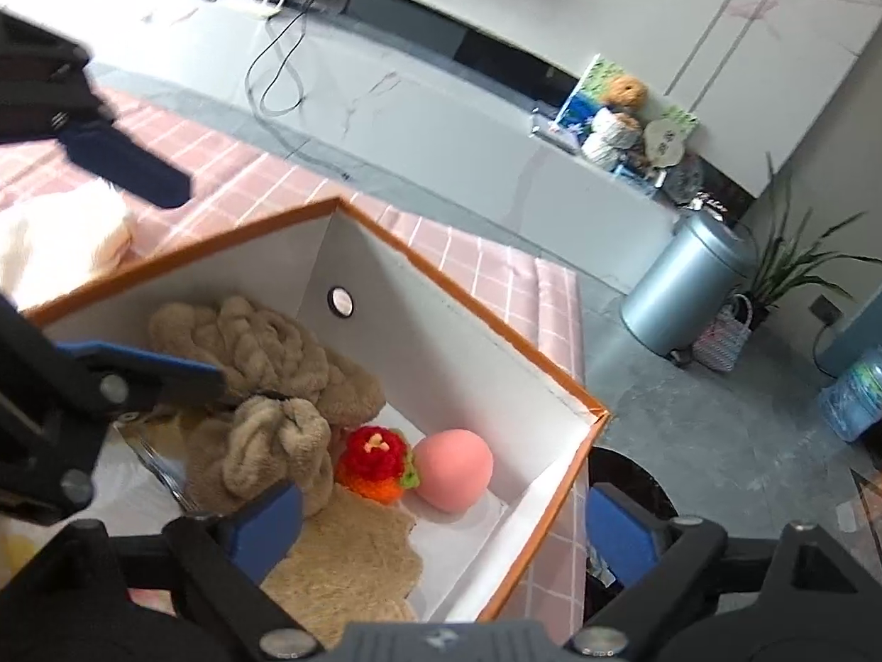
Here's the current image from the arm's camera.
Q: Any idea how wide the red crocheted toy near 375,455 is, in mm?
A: About 38 mm, judging by the image.
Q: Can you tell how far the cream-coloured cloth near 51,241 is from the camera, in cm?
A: The depth is 31.6 cm.
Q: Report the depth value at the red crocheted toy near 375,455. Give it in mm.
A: Close to 282 mm.
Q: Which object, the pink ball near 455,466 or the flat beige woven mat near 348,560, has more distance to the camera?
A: The pink ball, by depth.
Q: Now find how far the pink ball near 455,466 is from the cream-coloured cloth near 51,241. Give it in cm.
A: About 34.3 cm, straight-line.
